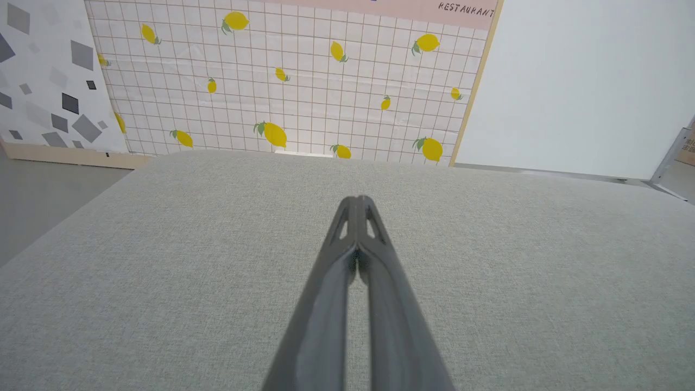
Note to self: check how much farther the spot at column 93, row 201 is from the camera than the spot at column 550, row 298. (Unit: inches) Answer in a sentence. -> My estimate is 3.6 in.
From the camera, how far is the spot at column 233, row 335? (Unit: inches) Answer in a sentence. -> It's roughly 7.7 in from the lens.
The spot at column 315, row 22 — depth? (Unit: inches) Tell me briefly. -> About 30.9 in.
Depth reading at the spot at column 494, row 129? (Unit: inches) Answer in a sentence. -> The spot at column 494, row 129 sits about 43.9 in away.
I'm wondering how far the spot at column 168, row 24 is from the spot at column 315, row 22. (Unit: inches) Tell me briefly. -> Around 17.5 in.
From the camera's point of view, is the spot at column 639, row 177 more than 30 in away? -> Yep
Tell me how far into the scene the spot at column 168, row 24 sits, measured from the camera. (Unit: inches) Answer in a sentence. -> Its depth is about 30.6 in.
